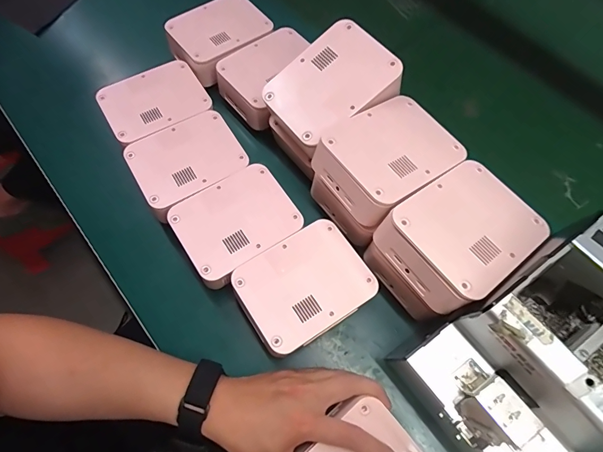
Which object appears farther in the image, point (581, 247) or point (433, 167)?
point (433, 167)

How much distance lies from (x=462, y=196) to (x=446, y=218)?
3.3 cm

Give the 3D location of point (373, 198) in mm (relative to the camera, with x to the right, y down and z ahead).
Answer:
(63, -25, 339)

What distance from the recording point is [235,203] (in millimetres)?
410

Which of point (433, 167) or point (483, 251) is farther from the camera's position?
point (433, 167)

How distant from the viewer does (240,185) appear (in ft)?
1.379

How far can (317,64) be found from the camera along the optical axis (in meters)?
0.409

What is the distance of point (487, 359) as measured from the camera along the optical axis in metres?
0.329

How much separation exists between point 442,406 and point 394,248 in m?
0.136

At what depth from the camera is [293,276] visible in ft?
1.247

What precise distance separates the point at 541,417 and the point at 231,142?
38.6 cm

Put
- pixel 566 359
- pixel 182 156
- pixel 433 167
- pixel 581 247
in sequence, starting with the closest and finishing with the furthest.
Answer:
1. pixel 566 359
2. pixel 581 247
3. pixel 433 167
4. pixel 182 156

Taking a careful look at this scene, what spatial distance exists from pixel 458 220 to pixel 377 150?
0.317ft

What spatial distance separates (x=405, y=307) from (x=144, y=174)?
0.323 meters

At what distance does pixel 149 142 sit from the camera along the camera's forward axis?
0.433m

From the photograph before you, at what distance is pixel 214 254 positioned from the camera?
38.0cm

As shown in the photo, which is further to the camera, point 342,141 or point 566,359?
point 342,141

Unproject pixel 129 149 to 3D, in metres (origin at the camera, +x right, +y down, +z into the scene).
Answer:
(-0.205, -0.091, 0.423)

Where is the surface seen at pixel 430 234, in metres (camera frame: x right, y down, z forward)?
(0.106, 0.007, 0.325)

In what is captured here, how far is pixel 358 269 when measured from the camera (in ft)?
1.282

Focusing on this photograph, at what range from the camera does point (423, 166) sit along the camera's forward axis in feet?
1.199

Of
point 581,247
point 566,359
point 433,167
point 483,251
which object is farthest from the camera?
point 433,167
